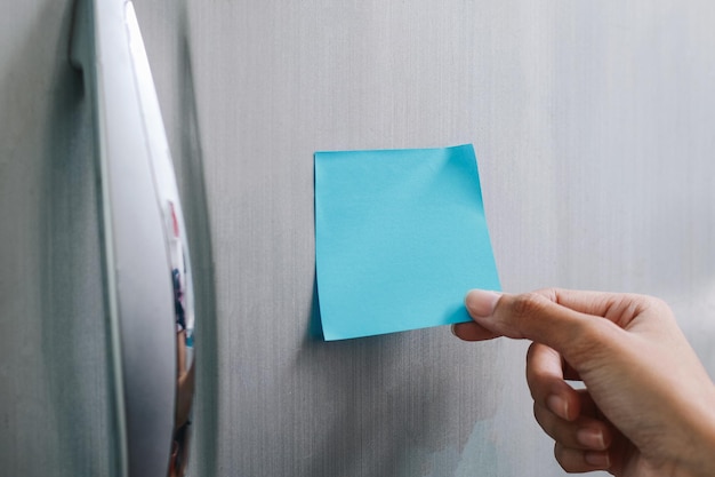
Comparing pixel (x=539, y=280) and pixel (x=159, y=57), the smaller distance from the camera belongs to pixel (x=159, y=57).
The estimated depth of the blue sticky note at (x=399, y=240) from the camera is 11.9 inches.
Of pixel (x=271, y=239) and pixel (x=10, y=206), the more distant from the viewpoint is pixel (x=271, y=239).
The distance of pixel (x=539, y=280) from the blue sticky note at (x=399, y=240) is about 3.1 inches.
